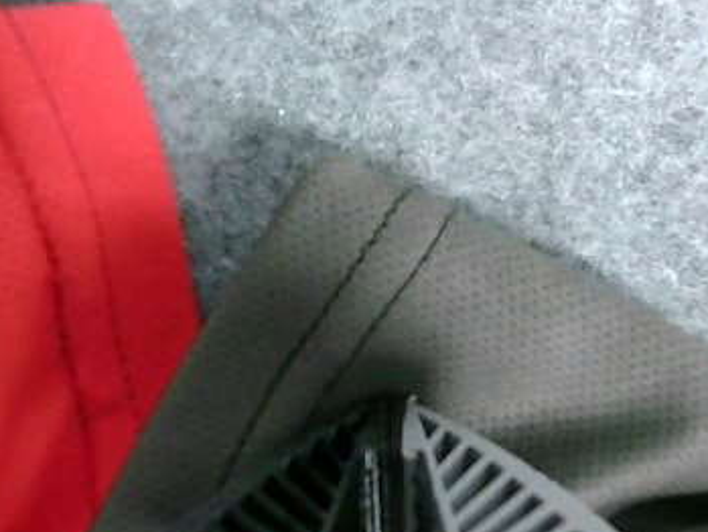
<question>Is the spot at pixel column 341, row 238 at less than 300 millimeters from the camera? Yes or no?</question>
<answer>yes</answer>
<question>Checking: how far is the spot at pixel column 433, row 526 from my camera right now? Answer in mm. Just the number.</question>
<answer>105</answer>
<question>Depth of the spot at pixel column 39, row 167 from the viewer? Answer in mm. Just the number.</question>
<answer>136</answer>
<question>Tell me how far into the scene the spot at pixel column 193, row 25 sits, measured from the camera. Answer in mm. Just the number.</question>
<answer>148</answer>
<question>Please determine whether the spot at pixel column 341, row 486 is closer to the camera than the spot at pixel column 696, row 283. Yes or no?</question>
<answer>yes</answer>
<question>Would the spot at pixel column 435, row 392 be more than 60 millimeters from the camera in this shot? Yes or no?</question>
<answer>yes</answer>
